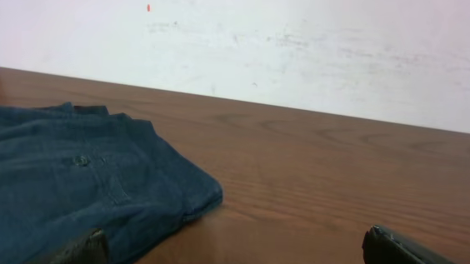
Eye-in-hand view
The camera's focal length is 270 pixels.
Operator check: the dark blue denim garment seen at 77,170 left or right of TCP?
Answer: left
